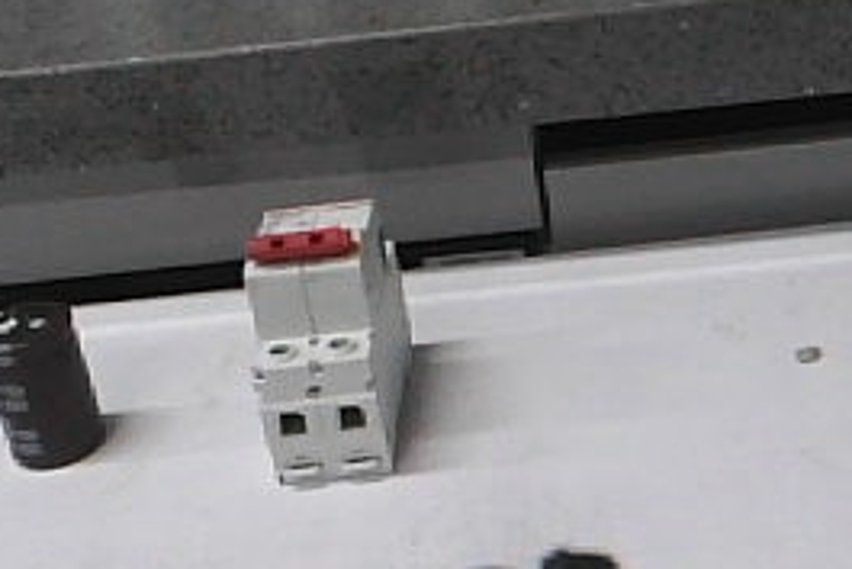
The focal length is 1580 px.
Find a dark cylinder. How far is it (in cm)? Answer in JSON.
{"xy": [40, 384], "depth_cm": 49.0}
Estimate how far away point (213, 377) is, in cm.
54.4
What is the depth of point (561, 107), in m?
0.55
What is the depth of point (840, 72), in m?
0.54
